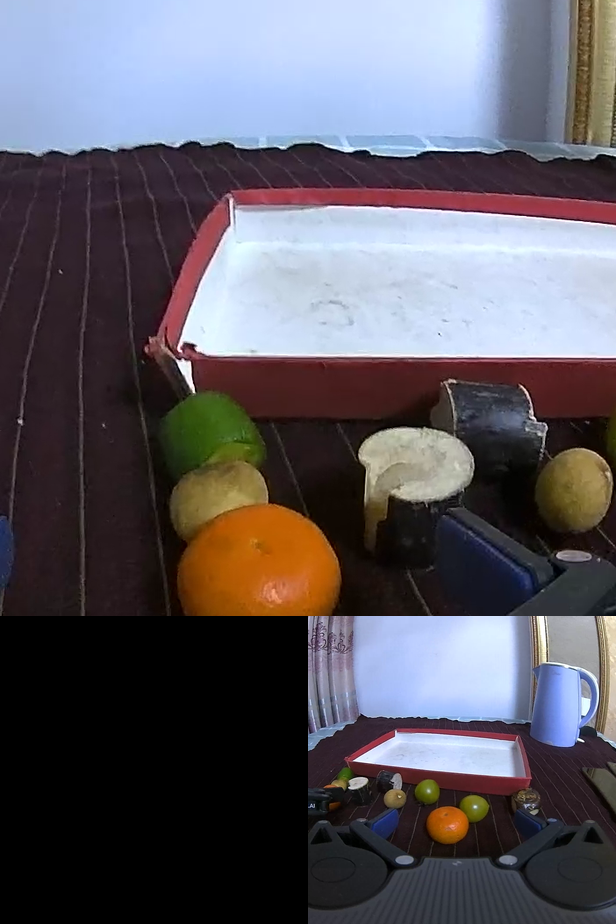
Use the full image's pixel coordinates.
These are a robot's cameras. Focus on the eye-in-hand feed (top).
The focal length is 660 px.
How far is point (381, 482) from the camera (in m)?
0.18
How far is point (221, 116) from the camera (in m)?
0.95
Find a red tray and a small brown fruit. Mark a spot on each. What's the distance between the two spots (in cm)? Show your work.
Red tray: at (495, 369), depth ≈ 22.8 cm
Small brown fruit: at (217, 496), depth ≈ 19.3 cm
Offset in the image plane ≈ 10.8 cm
Depth offset = 22.8 - 19.3 = 3.5 cm
Distance = √(offset in the image plane² + depth offset²) = √(10.8² + 3.5²) = 11.4 cm
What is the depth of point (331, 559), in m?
0.17
